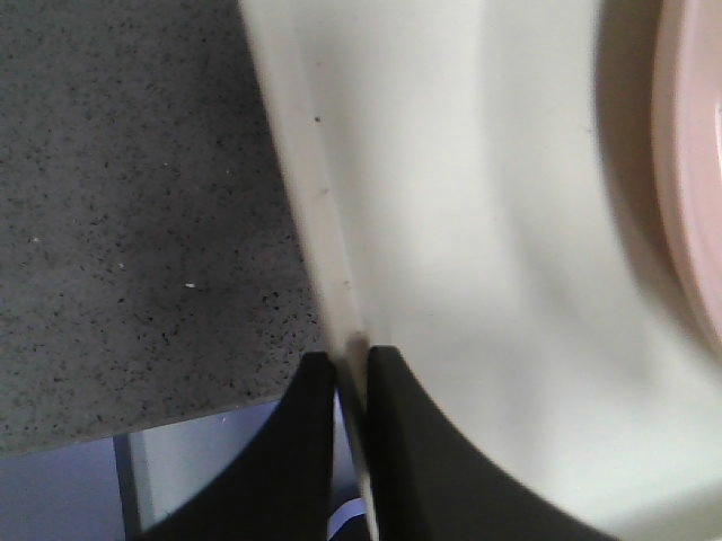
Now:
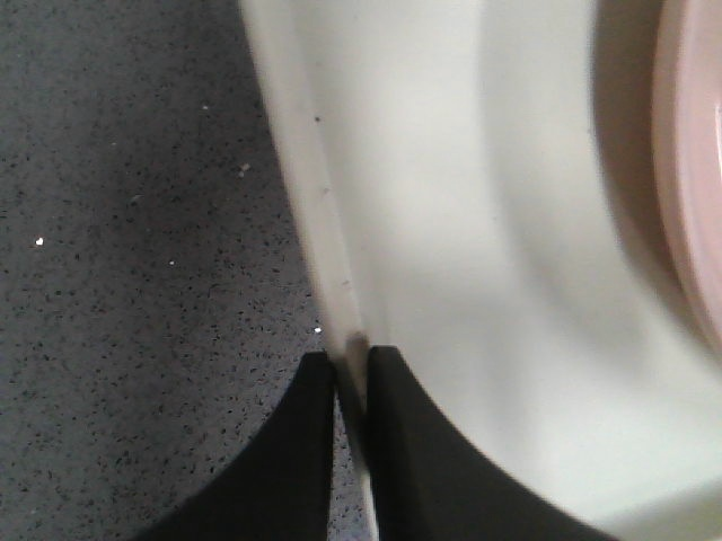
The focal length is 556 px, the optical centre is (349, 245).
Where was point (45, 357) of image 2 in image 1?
out of view
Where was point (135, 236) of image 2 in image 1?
out of view
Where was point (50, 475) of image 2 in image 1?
[62, 27]
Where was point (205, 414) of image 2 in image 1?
out of view
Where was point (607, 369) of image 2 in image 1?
out of view
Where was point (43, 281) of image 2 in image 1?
out of view
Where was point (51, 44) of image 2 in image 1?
out of view
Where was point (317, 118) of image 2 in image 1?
moved
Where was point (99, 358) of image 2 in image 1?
out of view
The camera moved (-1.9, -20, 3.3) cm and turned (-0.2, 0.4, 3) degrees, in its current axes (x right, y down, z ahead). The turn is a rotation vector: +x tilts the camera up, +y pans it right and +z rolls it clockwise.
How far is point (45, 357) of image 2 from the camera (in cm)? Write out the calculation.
In image 1: out of view, so can't triangulate
Depth ≈ 25.0 cm
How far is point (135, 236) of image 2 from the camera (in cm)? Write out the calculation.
In image 1: out of view, so can't triangulate
Depth ≈ 26.1 cm
